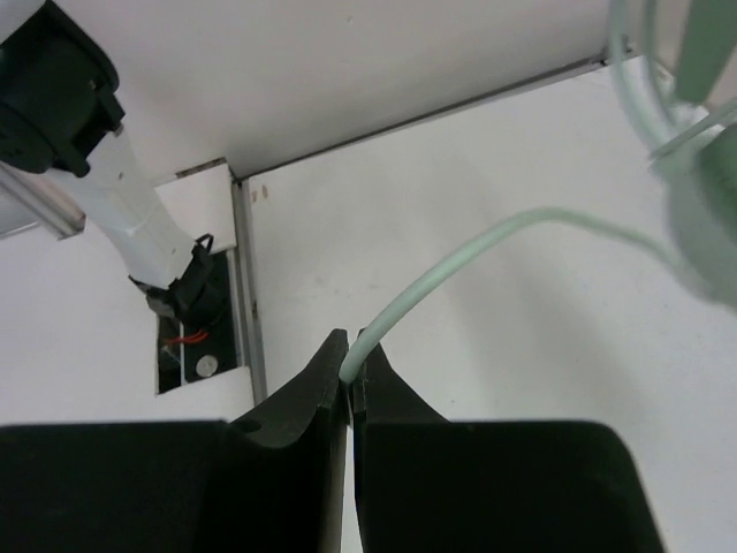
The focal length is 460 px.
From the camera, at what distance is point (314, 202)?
0.714 metres

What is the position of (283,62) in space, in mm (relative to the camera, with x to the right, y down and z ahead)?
(-134, -334, 697)

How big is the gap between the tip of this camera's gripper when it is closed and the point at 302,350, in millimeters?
448

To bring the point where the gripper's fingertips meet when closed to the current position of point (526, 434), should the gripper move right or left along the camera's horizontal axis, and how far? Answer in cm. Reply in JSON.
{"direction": "right", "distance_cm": 1.7}

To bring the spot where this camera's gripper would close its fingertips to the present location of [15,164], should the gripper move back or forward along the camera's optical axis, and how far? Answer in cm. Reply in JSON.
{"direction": "forward", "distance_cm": 17.0}

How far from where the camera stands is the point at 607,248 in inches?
22.39

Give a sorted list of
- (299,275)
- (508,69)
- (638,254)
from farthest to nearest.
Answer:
(508,69) → (299,275) → (638,254)

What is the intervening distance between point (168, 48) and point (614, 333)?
692mm

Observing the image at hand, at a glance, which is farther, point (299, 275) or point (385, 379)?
point (299, 275)

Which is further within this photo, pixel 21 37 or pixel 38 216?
pixel 38 216

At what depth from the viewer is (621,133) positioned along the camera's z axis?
659 millimetres

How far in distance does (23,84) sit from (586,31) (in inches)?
33.45

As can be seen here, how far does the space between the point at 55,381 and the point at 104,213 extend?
1.203ft

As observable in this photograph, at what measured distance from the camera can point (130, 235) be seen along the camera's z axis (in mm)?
441

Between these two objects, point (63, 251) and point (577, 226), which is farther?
point (63, 251)

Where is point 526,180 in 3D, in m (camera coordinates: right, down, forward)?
(0.224, -0.142, 0.650)

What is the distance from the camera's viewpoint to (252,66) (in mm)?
689

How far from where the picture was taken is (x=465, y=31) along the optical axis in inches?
28.97

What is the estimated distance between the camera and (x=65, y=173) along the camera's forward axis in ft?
1.140

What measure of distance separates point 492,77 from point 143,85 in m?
0.586

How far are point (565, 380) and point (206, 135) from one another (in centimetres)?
66.4

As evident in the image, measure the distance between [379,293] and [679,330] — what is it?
13.78 inches

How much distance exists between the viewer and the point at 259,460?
42 mm

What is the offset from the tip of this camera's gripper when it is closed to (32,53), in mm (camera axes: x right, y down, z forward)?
(-214, -166, 143)

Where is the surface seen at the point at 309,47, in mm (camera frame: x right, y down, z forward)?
(-94, -353, 688)

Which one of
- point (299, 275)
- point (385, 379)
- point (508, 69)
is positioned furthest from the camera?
point (508, 69)

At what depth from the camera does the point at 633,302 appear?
1.724ft
